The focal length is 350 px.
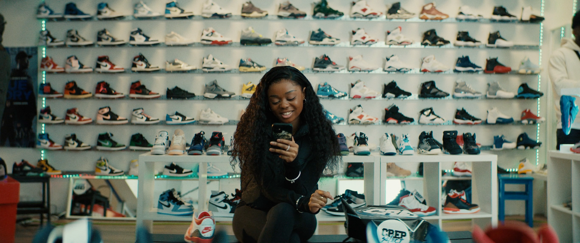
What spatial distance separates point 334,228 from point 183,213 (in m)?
1.61

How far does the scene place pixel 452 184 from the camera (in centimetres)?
399

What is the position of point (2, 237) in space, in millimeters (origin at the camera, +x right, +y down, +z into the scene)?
(-1655, 664, 2027)

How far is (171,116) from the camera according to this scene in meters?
3.98

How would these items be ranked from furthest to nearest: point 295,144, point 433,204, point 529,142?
point 529,142 → point 433,204 → point 295,144

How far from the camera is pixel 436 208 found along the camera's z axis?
255 cm

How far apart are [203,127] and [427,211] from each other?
2.68 m

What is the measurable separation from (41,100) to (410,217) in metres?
4.41

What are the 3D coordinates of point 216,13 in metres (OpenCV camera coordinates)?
(-0.84, -1.24, 4.04)

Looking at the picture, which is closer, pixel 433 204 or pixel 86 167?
pixel 433 204

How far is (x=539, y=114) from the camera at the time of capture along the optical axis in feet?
13.9

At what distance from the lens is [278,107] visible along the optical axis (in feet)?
5.38

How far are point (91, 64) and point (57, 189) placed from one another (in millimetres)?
1494

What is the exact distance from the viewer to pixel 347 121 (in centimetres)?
419

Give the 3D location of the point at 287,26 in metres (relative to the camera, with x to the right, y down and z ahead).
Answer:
(-0.03, -1.14, 4.20)

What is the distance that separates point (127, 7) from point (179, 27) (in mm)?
663

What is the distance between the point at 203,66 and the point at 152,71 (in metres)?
0.65

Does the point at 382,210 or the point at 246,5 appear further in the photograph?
the point at 246,5

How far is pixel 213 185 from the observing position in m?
3.86

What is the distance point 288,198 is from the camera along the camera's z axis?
154cm

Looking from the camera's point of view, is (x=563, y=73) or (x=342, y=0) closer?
(x=563, y=73)

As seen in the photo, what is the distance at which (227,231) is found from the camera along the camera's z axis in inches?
127

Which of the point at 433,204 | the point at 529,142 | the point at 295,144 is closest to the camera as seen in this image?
the point at 295,144
